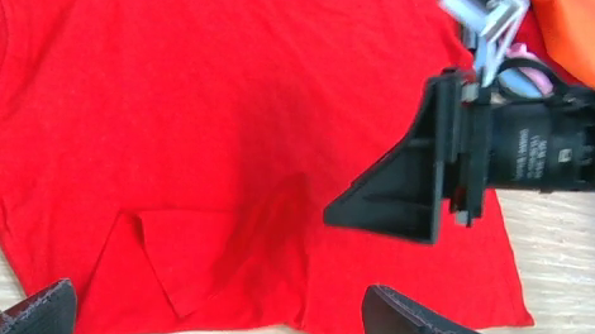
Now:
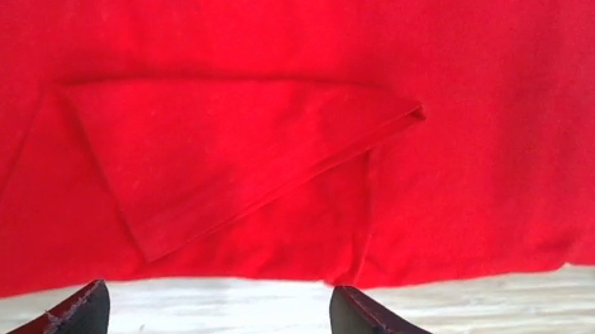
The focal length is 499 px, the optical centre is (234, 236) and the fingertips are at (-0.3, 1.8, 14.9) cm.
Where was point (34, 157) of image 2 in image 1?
[113, 253]
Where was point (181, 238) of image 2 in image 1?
[198, 301]
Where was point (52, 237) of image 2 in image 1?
[122, 302]
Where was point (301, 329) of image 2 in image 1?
out of view
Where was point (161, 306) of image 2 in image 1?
out of view
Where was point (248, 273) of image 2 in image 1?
[240, 326]
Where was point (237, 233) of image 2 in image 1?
[231, 298]
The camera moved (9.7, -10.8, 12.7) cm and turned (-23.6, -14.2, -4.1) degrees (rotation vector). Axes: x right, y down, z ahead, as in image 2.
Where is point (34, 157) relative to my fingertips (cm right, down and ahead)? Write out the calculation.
In image 1: (113, 253)
Lens distortion: small
With the camera's turn undone = (113, 253) rotated by (23.6, 14.2, 4.1) degrees = (243, 35)
Parallax in x = 243 - 34 = 209 px
Pixels from centre = 243 - 234 = 9 px
Depth = (focal length * move right - pixels from centre * move ahead) / parallax = (499 * 9.7 - 9 * 12.7) / 209 = (4840.3 - 114.3) / 209 = 4726 / 209 = 22.6 cm
Right of the camera = (x - centre x) * depth / focal length = (34 - 234) * 22.6 / 499 = -9.1 cm
Down from the camera = (y - centre y) * depth / focal length = (157 - 236) * 22.6 / 499 = -3.6 cm
From the fingertips = (right, down, depth) - fingertips = (-9.1, -3.6, 22.6) - (-0.3, 1.8, 14.9) = (-8.8, -5.4, 7.7) cm
Would the fingertips close on that exact spot? no
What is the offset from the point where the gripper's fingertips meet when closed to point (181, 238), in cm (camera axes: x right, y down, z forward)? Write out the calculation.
In image 1: (198, 301)
Lens distortion: small
With the camera's turn undone = (198, 301) rotated by (23.6, 14.2, 4.1) degrees = (328, 92)
Parallax in x = 328 - 181 = 147 px
Pixels from centre = 328 - 234 = 94 px
Depth = (focal length * move right - pixels from centre * move ahead) / parallax = (499 * 9.7 - 94 * 12.7) / 147 = (4840.3 - 1193.8) / 147 = 3646.5 / 147 = 24.8 cm
Right of the camera = (x - centre x) * depth / focal length = (181 - 234) * 24.8 / 499 = -2.6 cm
Down from the camera = (y - centre y) * depth / focal length = (238 - 236) * 24.8 / 499 = 0.1 cm
From the fingertips = (right, down, depth) - fingertips = (-2.6, 0.1, 24.8) - (-0.3, 1.8, 14.9) = (-2.3, -1.7, 9.9) cm
Would the fingertips close on that exact spot? no
